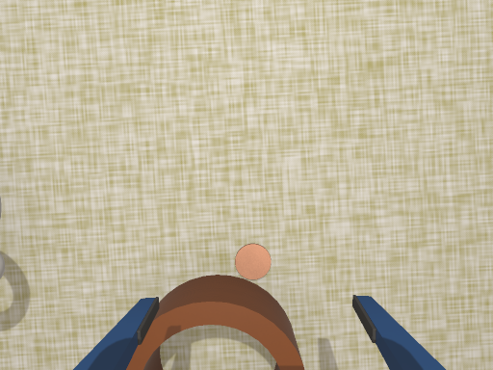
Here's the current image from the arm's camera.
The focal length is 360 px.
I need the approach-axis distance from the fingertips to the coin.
Roughly 10.0 cm
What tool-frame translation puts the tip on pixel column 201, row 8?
3.3 cm to the left, 13.2 cm up, 12.3 cm forward
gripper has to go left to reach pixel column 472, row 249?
No
